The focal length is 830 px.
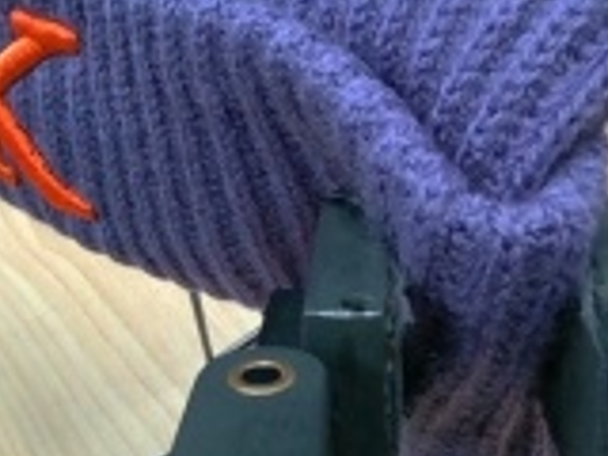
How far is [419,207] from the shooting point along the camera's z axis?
7.9 cm

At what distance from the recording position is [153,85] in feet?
0.330

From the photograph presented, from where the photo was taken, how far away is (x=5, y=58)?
122 millimetres

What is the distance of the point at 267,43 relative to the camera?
89 mm

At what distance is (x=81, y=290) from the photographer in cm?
43.9

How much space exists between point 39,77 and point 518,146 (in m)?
0.075

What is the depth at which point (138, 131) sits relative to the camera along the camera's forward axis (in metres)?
0.110

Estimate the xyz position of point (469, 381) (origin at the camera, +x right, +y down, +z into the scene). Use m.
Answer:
(0.017, 0.016, 0.085)

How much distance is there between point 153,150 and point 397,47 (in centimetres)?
4.0

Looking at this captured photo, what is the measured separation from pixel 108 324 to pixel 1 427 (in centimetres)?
6.4

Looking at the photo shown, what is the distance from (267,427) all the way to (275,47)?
0.142 feet

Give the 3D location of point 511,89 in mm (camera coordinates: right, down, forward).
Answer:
(20, -13, 76)

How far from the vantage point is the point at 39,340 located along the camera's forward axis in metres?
0.419

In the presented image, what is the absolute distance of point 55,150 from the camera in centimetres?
13.2

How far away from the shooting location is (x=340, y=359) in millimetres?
72

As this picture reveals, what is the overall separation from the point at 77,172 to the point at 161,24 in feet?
0.142

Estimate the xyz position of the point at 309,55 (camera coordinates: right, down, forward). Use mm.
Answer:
(1, -18, 87)
